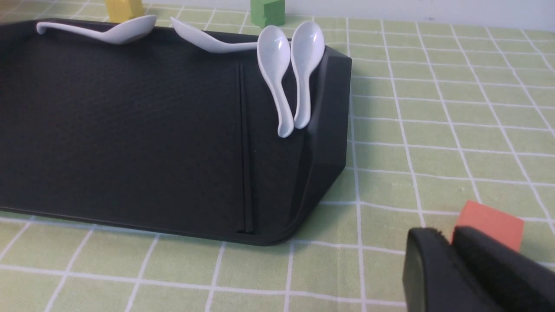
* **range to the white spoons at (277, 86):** 40.0 cm
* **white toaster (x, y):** no white toaster in view
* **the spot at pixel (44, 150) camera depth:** 34.0 cm
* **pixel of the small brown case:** small brown case not found
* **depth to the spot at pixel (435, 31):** 53.7 cm
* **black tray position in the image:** (129, 129)
